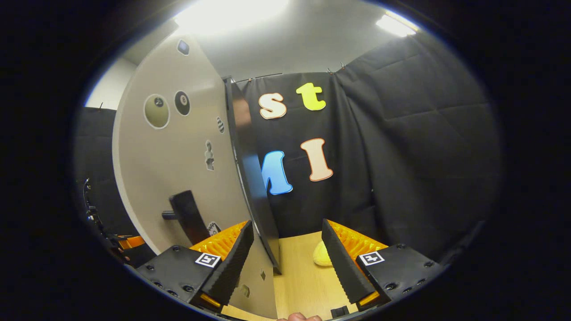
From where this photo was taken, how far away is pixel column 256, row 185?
about 49.7 cm
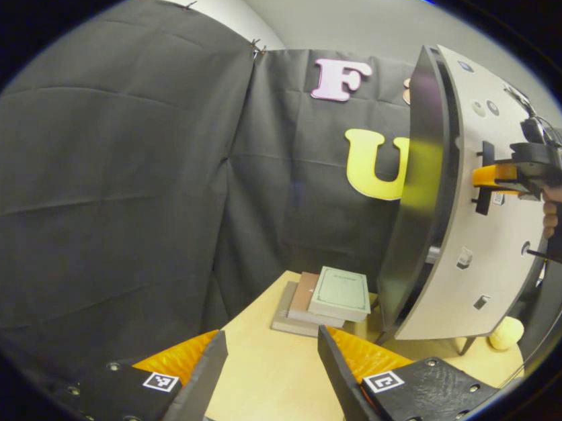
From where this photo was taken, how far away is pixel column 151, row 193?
about 62.3 cm
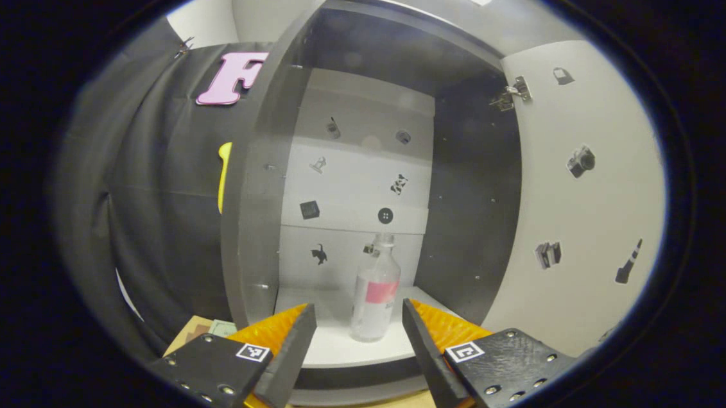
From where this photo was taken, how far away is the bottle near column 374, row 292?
about 24.8 cm
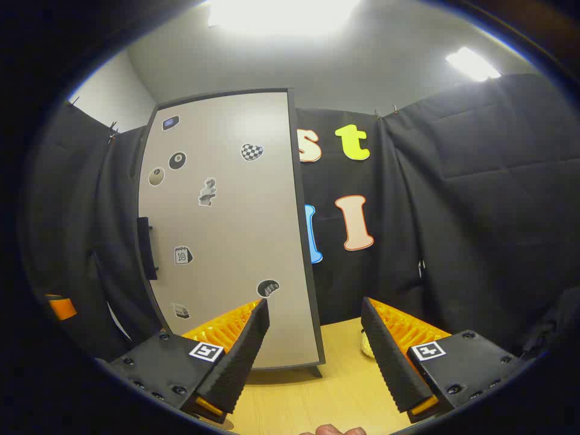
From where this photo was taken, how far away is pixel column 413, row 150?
about 75.7 cm
